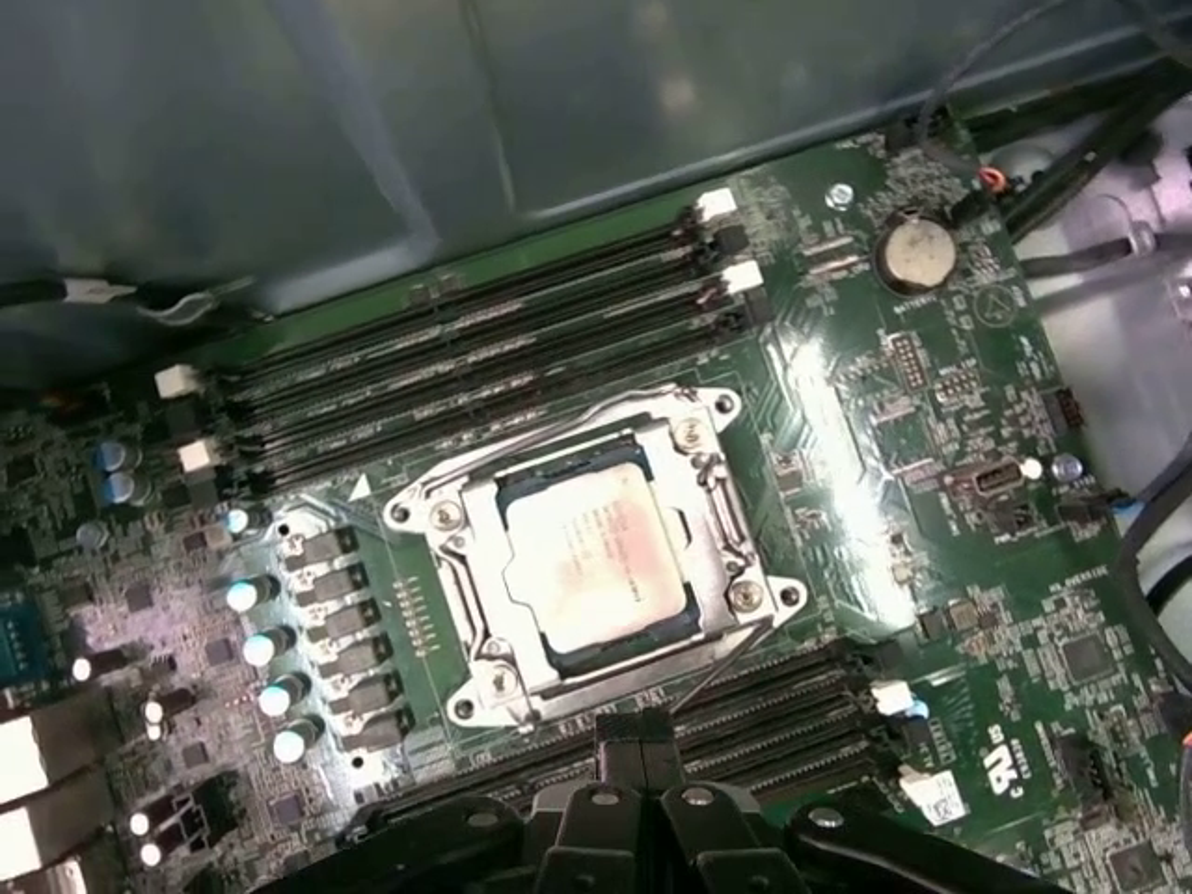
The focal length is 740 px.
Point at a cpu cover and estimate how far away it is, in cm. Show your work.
Pixel: (693, 488)
Edge pixels: (448, 606), (739, 506)
Size in the image = √((739 − 448)² + (606 − 506)²) = 308 px
Real size ≈ 8.3 cm
Distance from the camera = focal length × real size / size in the image = 740 × 8.3 / 308 = 19.9 cm
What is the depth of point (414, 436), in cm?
20.3
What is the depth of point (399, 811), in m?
0.197
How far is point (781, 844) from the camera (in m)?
0.099
